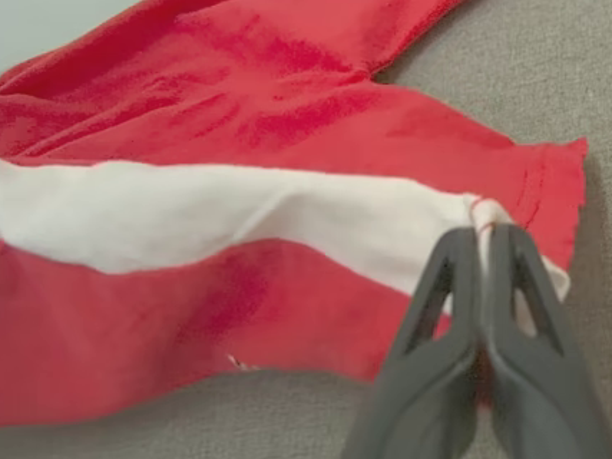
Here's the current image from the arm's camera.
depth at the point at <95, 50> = 36.8 centimeters
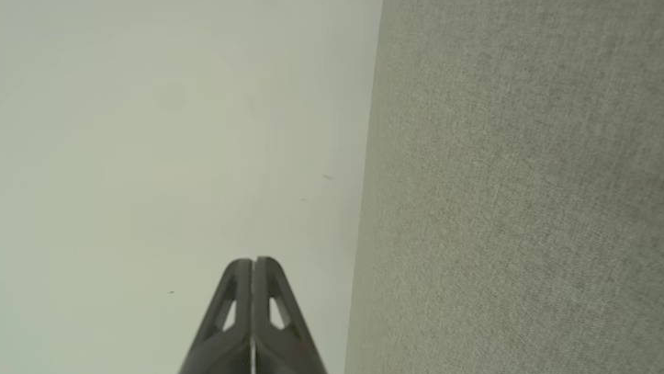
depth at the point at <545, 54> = 21.1 centimeters
